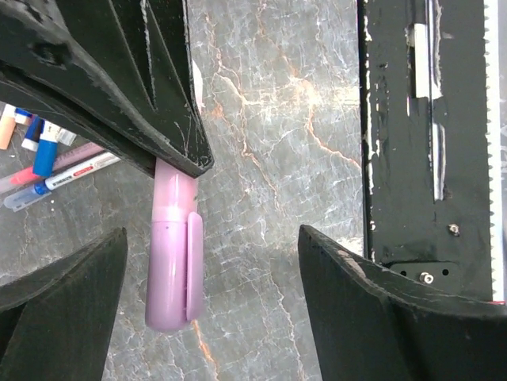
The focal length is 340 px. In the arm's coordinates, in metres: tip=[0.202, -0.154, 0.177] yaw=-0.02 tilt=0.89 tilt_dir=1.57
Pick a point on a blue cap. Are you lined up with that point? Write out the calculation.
Blue cap: pixel (46, 154)
Going straight down, the gripper lands at: (211, 234)
Gap right in the image: about -0.145 m
Gap up in the image: about 0.051 m
Image right, in the arm's axes = (cos(yaw), sin(yaw)) = (cos(-0.02), sin(-0.02)) = (1.000, -0.020)
Image up, in the arm's axes = (-sin(yaw), cos(yaw)) = (0.020, 1.000)
Move = gap right * image right + gap up * image up = -0.145 * (1.000, -0.020) + 0.051 * (0.020, 1.000) = (-0.144, 0.054) m
Target = tip + move = (0.202, -0.154) + (-0.144, 0.054) = (0.058, -0.100) m
Distance to move = sqrt((-0.144)^2 + 0.054^2) = 0.154 m
Lined up (within 0.02 m)? 0.154 >= 0.02, so no
